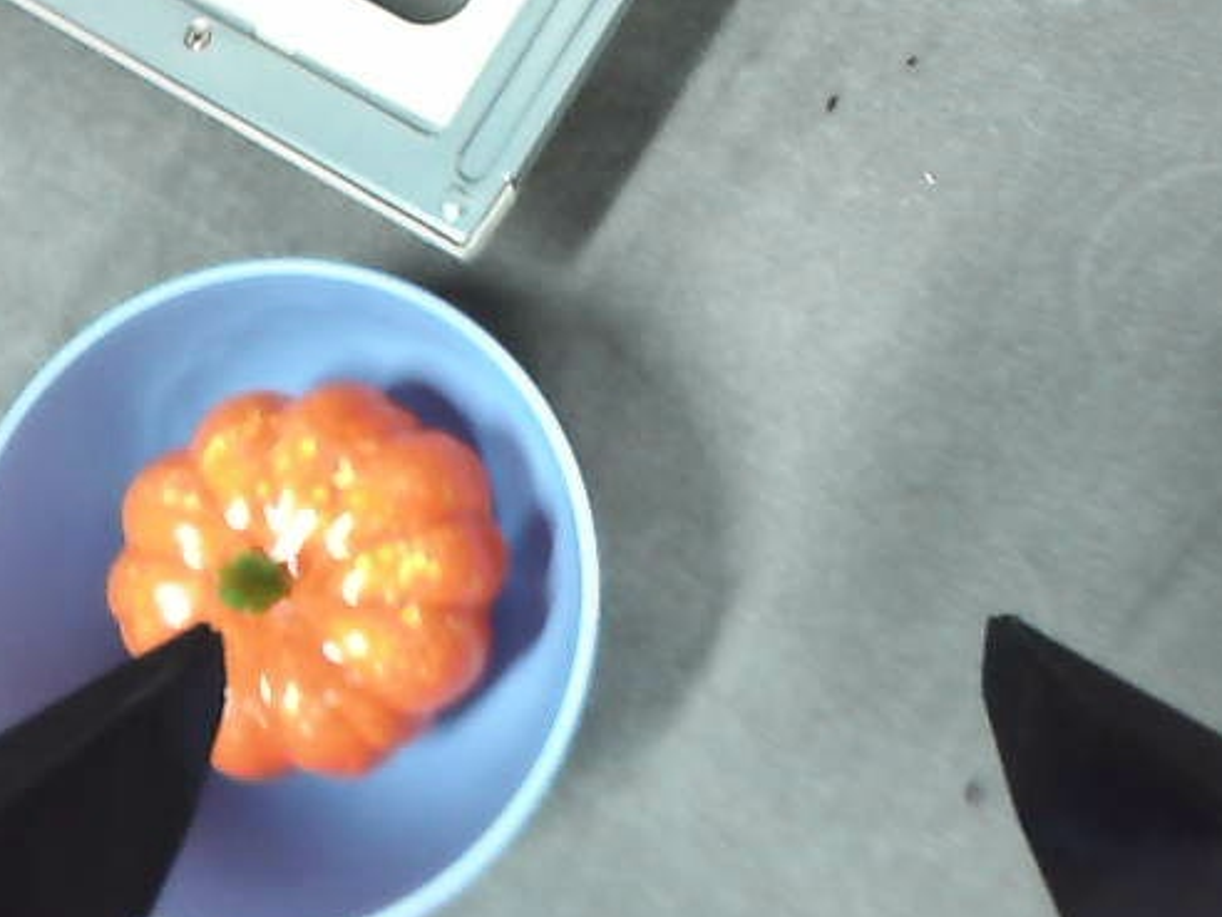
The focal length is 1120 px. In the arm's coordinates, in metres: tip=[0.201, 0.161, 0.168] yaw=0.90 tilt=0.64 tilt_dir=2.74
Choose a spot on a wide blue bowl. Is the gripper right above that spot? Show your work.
Wide blue bowl: at (296, 868)
Where the gripper would land: (721, 660)
Gap right in the image ≈ -0.086 m
Gap up in the image ≈ -0.043 m
Image right, in the arm's axes = (cos(yaw), sin(yaw)) = (cos(0.90), sin(0.90)) = (0.622, 0.783)
Image up, in the arm's axes = (-sin(yaw), cos(yaw)) = (-0.783, 0.622)
Move = gap right · image right + gap up · image up = -0.086 · (0.622, 0.783) + (-0.043) · (-0.783, 0.622) = (-0.020, -0.094) m
New position = tip + move = (0.201, 0.161) + (-0.020, -0.094) = (0.181, 0.067) m
Length of the move = √((-0.020)² + (-0.094)²) = 0.096 m
Lined up (within 0.02 m)? 0.096 ≥ 0.02, so no
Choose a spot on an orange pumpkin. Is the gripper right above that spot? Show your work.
Orange pumpkin: at (319, 525)
Where the gripper would land: (721, 660)
Gap right in the image ≈ -0.075 m
Gap up in the image ≈ 0.025 m
Image right, in the arm's axes = (cos(yaw), sin(yaw)) = (cos(0.90), sin(0.90)) = (0.622, 0.783)
Image up, in the arm's axes = (-sin(yaw), cos(yaw)) = (-0.783, 0.622)
Move = gap right · image right + gap up · image up = -0.075 · (0.622, 0.783) + 0.025 · (-0.783, 0.622) = (-0.066, -0.043) m
New position = tip + move = (0.201, 0.161) + (-0.066, -0.043) = (0.135, 0.118) m
Length of the move = √((-0.066)² + (-0.043)²) = 0.079 m
Lined up (within 0.02 m)? 0.079 ≥ 0.02, so no
